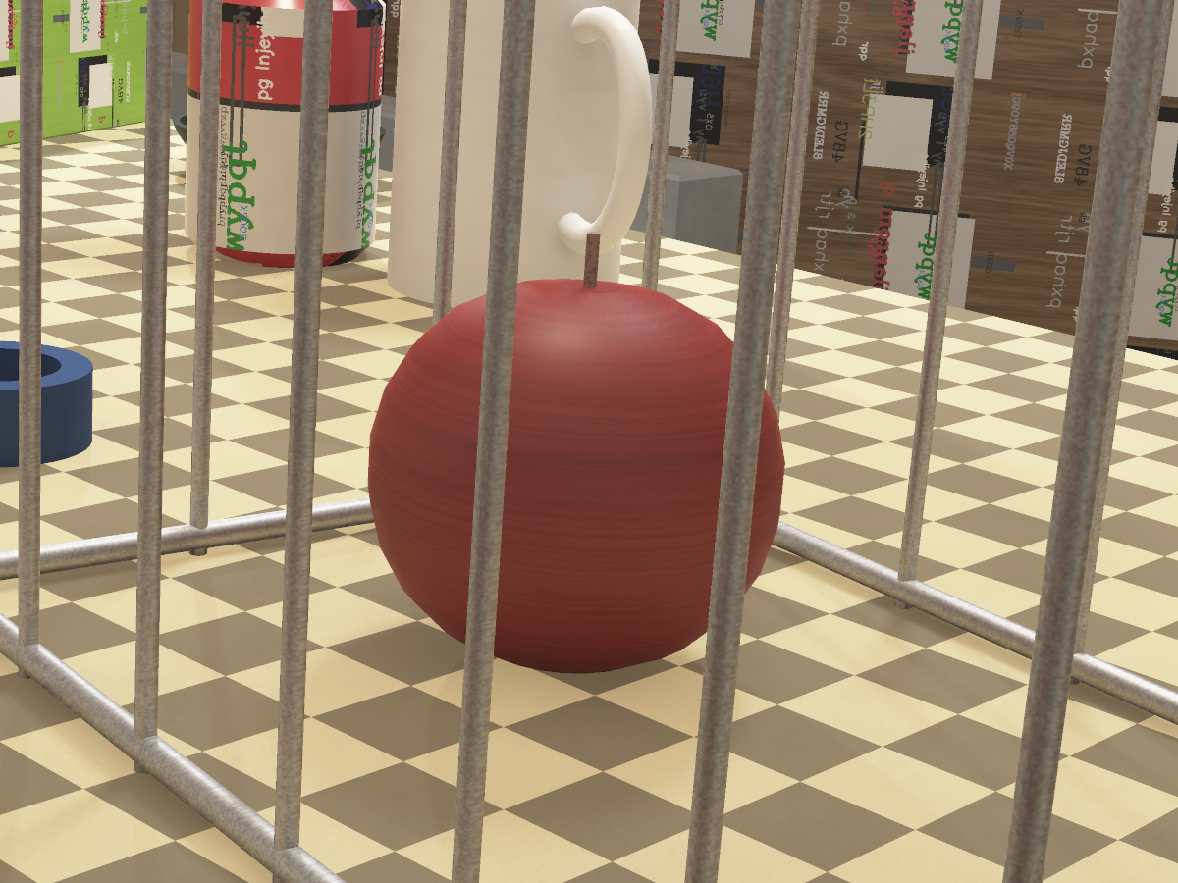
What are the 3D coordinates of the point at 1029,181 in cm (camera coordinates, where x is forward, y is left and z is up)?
(299.8, -57.4, 33.9)

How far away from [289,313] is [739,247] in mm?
2405

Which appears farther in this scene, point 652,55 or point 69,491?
point 652,55

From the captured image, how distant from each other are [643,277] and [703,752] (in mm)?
296

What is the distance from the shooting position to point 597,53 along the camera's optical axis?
72.3cm

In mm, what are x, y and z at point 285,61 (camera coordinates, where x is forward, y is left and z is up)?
(752, 99, 124)

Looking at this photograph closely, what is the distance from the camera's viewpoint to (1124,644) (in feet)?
1.576

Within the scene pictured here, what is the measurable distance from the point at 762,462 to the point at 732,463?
0.170m

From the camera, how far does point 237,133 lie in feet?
2.497

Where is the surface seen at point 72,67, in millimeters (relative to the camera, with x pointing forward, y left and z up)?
(1003, 226, 163)

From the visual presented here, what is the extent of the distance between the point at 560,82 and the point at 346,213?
0.100m

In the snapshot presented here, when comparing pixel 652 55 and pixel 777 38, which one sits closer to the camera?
pixel 777 38

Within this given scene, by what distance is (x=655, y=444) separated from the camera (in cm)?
40.6

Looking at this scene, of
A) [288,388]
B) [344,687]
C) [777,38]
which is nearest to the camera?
[777,38]

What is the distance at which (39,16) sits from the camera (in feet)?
1.276

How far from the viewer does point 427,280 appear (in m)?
0.741

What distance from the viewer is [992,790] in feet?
1.324

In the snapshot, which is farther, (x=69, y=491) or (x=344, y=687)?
(x=69, y=491)

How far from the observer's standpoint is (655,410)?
40.8cm

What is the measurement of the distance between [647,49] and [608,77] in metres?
2.352

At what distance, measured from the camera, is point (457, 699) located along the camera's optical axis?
42.6 centimetres

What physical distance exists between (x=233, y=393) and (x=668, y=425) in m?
0.239

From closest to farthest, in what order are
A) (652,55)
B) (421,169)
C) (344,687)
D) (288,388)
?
(344,687) → (288,388) → (421,169) → (652,55)
